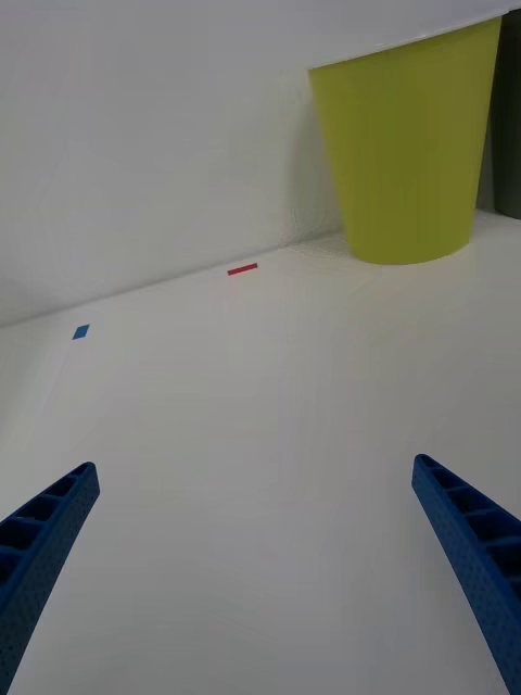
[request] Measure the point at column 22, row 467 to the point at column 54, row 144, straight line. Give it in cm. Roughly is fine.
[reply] About 42 centimeters
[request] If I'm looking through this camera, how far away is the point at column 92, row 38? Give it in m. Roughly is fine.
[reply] About 0.50 meters
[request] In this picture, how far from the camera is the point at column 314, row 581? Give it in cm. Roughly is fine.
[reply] About 22 centimeters
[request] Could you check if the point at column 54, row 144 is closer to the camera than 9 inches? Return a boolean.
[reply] False
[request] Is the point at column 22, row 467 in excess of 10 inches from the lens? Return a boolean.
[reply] True
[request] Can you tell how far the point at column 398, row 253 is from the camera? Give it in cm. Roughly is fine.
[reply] About 52 centimeters
